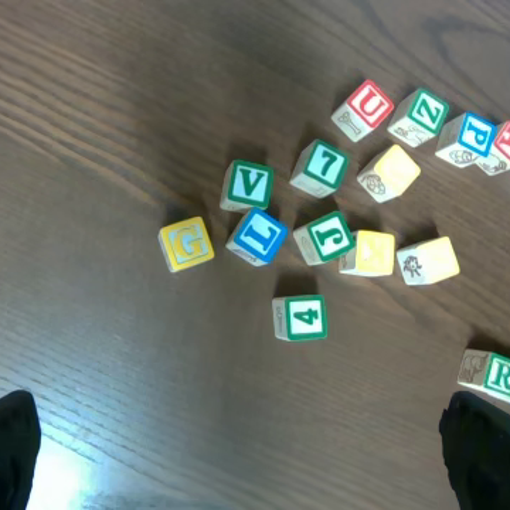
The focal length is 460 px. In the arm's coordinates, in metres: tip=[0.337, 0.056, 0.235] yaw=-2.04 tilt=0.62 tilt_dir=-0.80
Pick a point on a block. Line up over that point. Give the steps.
Block: pixel (367, 106)
Where the gripper would land: (157, 343)
Offset right in the image ≈ 0.151 m
Offset up in the image ≈ 0.180 m
Image right, in the arm's axes = (cos(yaw), sin(yaw)) = (cos(-2.04), sin(-2.04)) = (-0.452, -0.892)
Image up, in the arm's axes = (-sin(yaw), cos(yaw)) = (0.892, -0.452)
Move = offset right × image right + offset up × image up = 0.151 × (-0.452, -0.892) + 0.180 × (0.892, -0.452) = (0.092, -0.216) m
Goal = tip + move = (0.337, 0.056) + (0.092, -0.216) = (0.429, -0.160) m
Length of the move = √(0.092² + (-0.216)²) = 0.235 m
Lined up to begin with (within 0.02 m)? 0.235 ≥ 0.02, so no
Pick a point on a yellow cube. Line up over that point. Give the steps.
Yellow cube: pixel (184, 241)
Where the gripper would land: (157, 343)
Offset right in the image ≈ 0.014 m
Offset up in the image ≈ 0.070 m
Image right, in the arm's axes = (cos(yaw), sin(yaw)) = (cos(-2.04), sin(-2.04)) = (-0.452, -0.892)
Image up, in the arm's axes = (-sin(yaw), cos(yaw)) = (0.892, -0.452)
Move = offset right × image right + offset up × image up = 0.014 × (-0.452, -0.892) + 0.070 × (0.892, -0.452) = (0.056, -0.044) m
Goal = tip + move = (0.337, 0.056) + (0.056, -0.044) = (0.393, 0.012) m
Length of the move = √(0.056² + (-0.044)²) = 0.071 m
Lined up to begin with (within 0.02 m)? 0.071 ≥ 0.02, so no
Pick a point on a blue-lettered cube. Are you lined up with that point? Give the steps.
Blue-lettered cube: pixel (259, 233)
Where the gripper would land: (157, 343)
Offset right in the image ≈ 0.066 m
Offset up in the image ≈ 0.077 m
Image right, in the arm's axes = (cos(yaw), sin(yaw)) = (cos(-2.04), sin(-2.04)) = (-0.452, -0.892)
Image up, in the arm's axes = (-sin(yaw), cos(yaw)) = (0.892, -0.452)
Move = offset right × image right + offset up × image up = 0.066 × (-0.452, -0.892) + 0.077 × (0.892, -0.452) = (0.039, -0.094) m
Goal = tip + move = (0.337, 0.056) + (0.039, -0.094) = (0.376, -0.038) m
Length of the move = √(0.039² + (-0.094)²) = 0.102 m
Lined up (within 0.02 m)? 0.102 ≥ 0.02, so no
